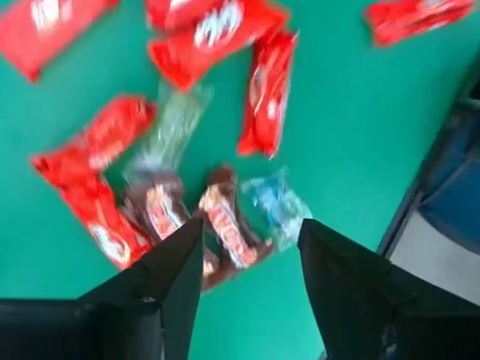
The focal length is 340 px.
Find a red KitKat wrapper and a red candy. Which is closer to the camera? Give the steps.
Red KitKat wrapper: at (54, 11), depth ≈ 20.0 cm
Red candy: at (274, 48), depth ≈ 23.2 cm
Compare the depths: 20.0 < 23.2
Closer to the camera: red KitKat wrapper
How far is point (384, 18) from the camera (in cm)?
25.4
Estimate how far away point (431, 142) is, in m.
0.30
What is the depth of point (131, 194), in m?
0.23
